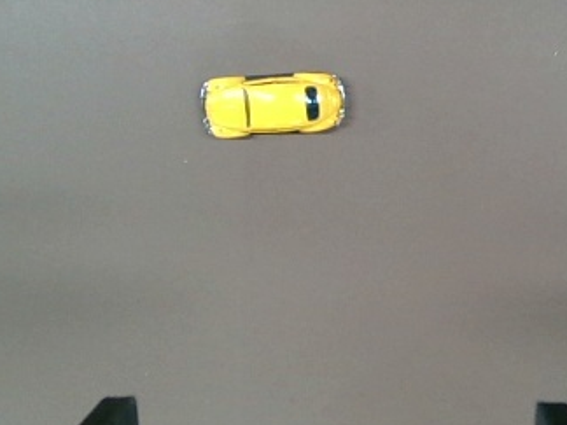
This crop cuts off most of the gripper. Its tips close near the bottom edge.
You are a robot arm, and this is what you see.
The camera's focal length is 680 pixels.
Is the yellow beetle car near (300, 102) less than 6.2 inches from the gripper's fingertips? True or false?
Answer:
false
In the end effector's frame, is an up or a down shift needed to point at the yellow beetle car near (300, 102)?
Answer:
up
